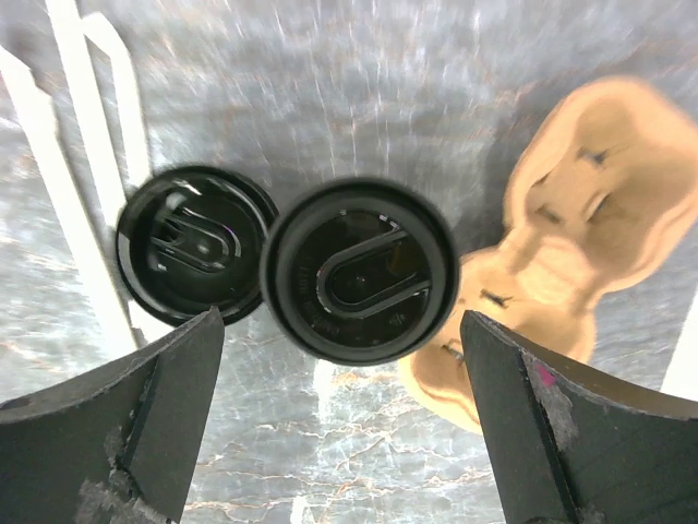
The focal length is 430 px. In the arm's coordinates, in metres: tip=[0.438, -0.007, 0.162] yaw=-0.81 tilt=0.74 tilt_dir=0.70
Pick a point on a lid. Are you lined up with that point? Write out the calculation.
Lid: pixel (360, 275)
Where the gripper would land if lowered vertically: (338, 301)
Error right in the picture ≈ 0.010 m
Error up in the picture ≈ 0.010 m
Picture right, in the arm's axes = (cos(yaw), sin(yaw)) = (cos(-0.81), sin(-0.81)) = (0.689, -0.724)
Picture up, in the arm's axes = (-sin(yaw), cos(yaw)) = (0.724, 0.689)
Move = error right × picture right + error up × picture up = 0.010 × (0.689, -0.724) + 0.010 × (0.724, 0.689) = (0.014, 0.000) m
Target = tip + move = (0.438, -0.007) + (0.014, 0.000) = (0.452, -0.007) m
Distance to move = √(0.014² + 0.000²) = 0.014 m
Lined up (within 0.02 m)? 0.014 < 0.02, so yes
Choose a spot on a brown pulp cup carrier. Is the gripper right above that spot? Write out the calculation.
Brown pulp cup carrier: pixel (602, 195)
Where the gripper would land if lowered vertically: (338, 301)
Error right in the picture ≈ 0.176 m
Error up in the picture ≈ 0.046 m
Picture right, in the arm's axes = (cos(yaw), sin(yaw)) = (cos(-0.81), sin(-0.81)) = (0.689, -0.724)
Picture up, in the arm's axes = (-sin(yaw), cos(yaw)) = (0.724, 0.689)
Move = error right × picture right + error up × picture up = 0.176 × (0.689, -0.724) + 0.046 × (0.724, 0.689) = (0.155, -0.096) m
Target = tip + move = (0.438, -0.007) + (0.155, -0.096) = (0.593, -0.103) m
Distance to move = √(0.155² + (-0.096)²) = 0.182 m
Lined up (within 0.02 m)? 0.182 ≥ 0.02, so no
